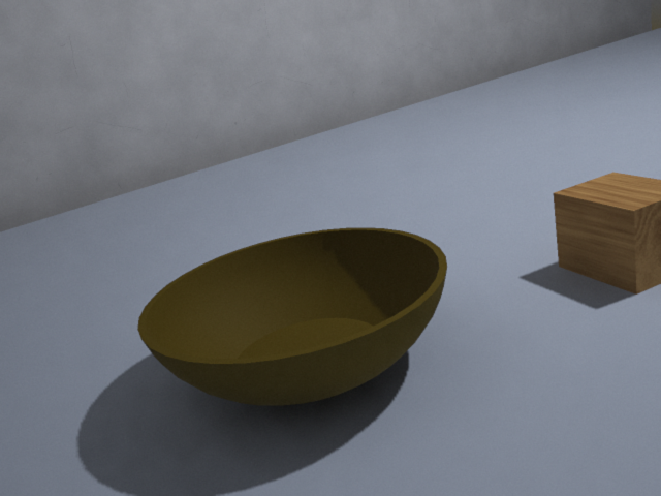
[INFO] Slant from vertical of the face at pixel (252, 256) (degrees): 16
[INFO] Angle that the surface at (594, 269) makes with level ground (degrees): 90
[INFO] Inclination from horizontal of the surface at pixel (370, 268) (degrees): 55
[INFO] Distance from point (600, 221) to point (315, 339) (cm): 13.0
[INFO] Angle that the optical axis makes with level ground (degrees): 19
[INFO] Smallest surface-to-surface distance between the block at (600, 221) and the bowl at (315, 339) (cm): 7.0
